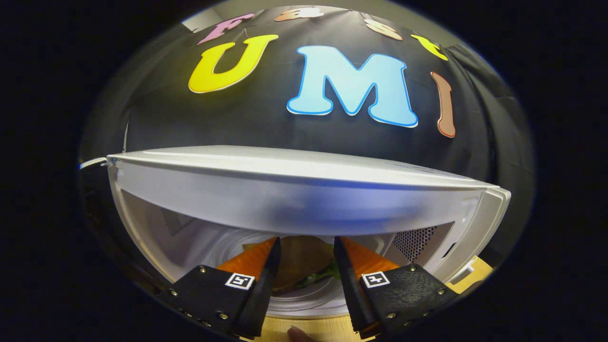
Could you tell me how far apart point [404, 78] and point [276, 114] really are?
(a) 8.8 cm
(b) 40.4 cm
(c) 18.8 cm
(d) 4.1 cm

b

How far away does point [310, 118] sit from the point where this was shot?
(a) 154.0 cm
(b) 34.2 cm
(c) 72.6 cm
(d) 16.1 cm

b

Next, the distance between point [225, 106] and point [217, 104].
(a) 2.0 cm
(b) 3.2 cm

b

Give me the depth of point [364, 72].
(a) 126.2 cm
(b) 62.3 cm
(c) 30.7 cm

c

